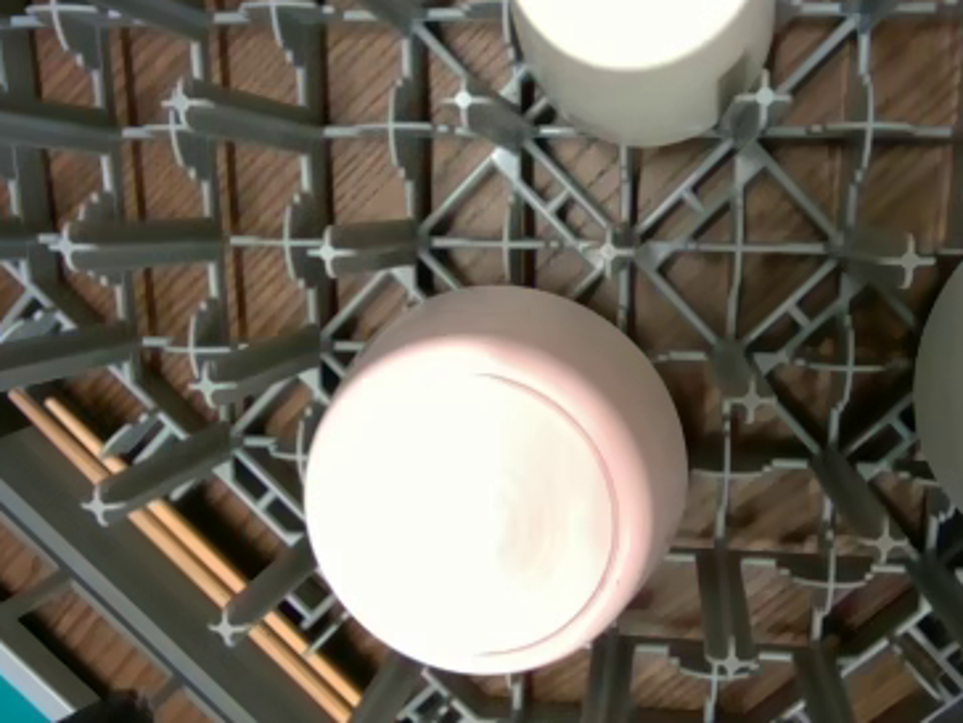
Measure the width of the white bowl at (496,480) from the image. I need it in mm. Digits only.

98

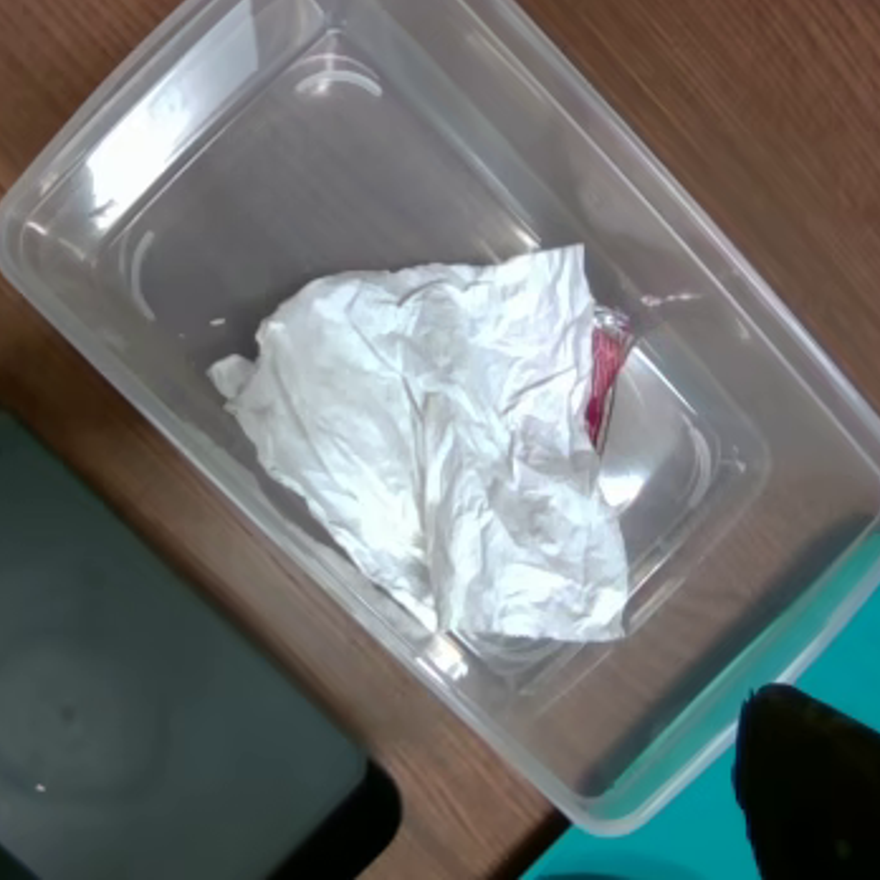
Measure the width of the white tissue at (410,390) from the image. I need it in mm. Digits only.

133

